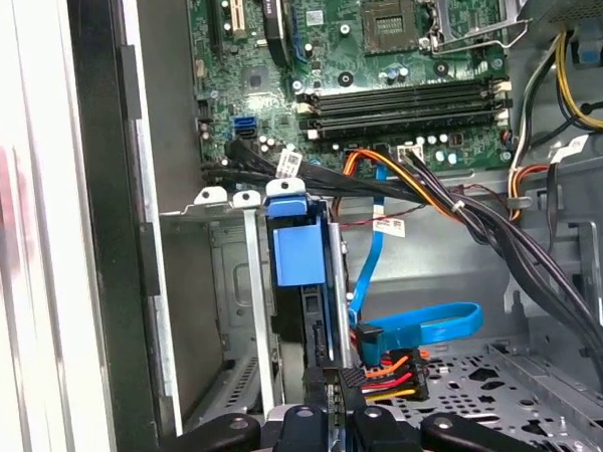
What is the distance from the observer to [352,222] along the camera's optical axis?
0.33 m

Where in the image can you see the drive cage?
[246,288]

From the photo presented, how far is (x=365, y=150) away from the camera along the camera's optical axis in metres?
0.28

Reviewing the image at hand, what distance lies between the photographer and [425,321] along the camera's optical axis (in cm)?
20.2

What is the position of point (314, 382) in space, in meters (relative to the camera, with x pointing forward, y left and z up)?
(0.142, -0.005, -0.056)

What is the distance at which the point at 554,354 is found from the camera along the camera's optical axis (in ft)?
0.92

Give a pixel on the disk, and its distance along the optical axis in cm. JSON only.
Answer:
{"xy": [299, 250], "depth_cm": 17.9}

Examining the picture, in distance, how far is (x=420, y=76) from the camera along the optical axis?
315mm

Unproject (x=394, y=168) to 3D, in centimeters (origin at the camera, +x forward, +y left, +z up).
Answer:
(26.8, -6.2, 3.9)

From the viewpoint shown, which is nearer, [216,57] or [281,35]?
[281,35]

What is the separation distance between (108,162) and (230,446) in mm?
123

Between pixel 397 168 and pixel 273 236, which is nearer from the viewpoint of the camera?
pixel 273 236

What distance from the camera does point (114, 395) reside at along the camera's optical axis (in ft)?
0.55

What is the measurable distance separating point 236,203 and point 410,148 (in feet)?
0.54

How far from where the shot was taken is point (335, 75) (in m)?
0.32

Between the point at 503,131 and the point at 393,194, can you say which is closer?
the point at 393,194

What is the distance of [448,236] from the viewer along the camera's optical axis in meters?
0.33

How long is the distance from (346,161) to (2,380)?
0.36 metres

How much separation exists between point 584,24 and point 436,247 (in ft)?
0.64
